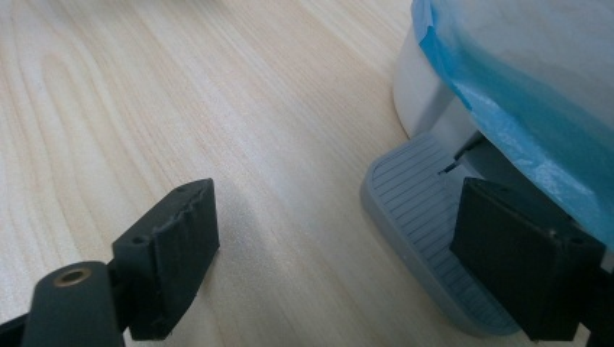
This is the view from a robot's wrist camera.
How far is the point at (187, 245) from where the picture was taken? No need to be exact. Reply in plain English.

From the lens, the point at (187, 245) is about 7 centimeters away.

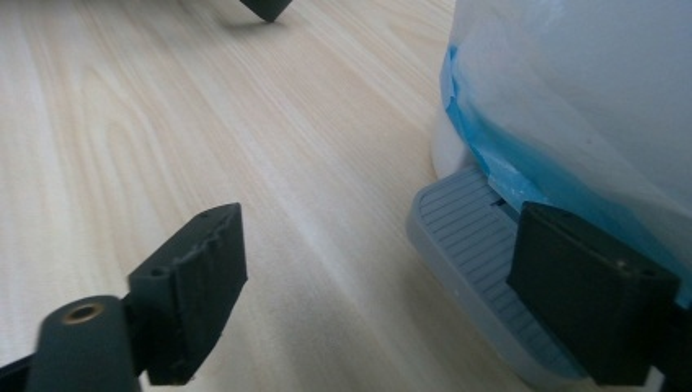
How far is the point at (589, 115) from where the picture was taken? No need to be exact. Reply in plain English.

From the lens, the point at (589, 115) is about 7 centimeters away.

